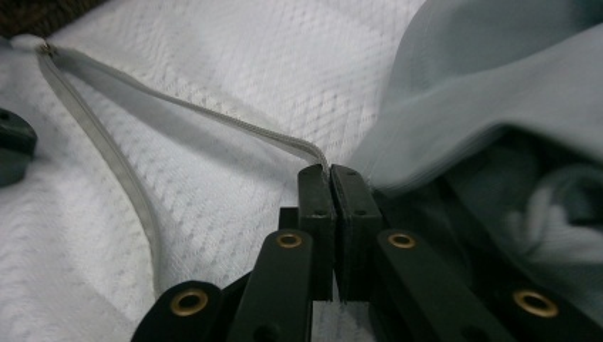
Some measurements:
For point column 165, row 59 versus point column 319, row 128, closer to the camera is point column 319, row 128.
